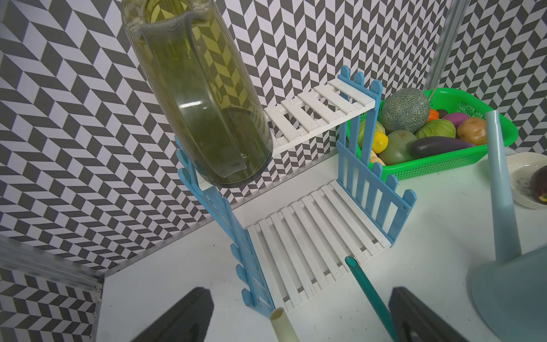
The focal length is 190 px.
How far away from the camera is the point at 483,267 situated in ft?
1.20

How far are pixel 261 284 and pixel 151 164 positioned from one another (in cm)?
34.6

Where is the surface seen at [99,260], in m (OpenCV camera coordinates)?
(-0.496, 0.200, 0.507)

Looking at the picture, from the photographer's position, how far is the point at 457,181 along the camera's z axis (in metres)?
0.49

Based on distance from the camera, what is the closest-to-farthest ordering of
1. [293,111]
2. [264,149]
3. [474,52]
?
[264,149] → [293,111] → [474,52]

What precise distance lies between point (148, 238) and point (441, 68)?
107.1 cm

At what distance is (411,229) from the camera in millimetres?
437

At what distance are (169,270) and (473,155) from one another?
31.12 inches

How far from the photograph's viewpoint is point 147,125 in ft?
1.27

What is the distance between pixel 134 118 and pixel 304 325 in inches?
19.58

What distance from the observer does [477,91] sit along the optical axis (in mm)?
618

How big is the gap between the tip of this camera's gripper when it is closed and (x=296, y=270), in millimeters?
355

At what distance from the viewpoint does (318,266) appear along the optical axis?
0.42 meters

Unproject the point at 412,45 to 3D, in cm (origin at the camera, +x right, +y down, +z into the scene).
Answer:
(38.5, -38.8, 58.7)

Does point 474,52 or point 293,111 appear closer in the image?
point 293,111

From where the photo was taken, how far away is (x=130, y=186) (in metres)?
0.44

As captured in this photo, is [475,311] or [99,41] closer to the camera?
[99,41]

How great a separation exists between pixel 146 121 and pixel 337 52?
1.543 feet

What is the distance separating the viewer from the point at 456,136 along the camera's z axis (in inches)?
20.11

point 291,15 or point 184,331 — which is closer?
point 184,331

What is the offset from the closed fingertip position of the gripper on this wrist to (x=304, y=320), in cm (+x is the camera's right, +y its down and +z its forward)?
(3.5, 20.3, 27.3)

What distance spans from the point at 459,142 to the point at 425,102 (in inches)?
5.09

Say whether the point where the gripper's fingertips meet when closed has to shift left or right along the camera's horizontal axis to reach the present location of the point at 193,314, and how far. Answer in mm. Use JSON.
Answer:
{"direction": "left", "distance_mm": 37}

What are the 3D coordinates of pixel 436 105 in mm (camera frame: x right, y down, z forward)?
(489, -231, 624)

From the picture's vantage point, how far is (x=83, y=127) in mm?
344

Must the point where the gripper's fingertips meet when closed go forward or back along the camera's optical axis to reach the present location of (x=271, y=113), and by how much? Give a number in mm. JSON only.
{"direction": "forward", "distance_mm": 194}

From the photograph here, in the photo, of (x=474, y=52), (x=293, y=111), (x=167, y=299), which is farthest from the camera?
(x=474, y=52)
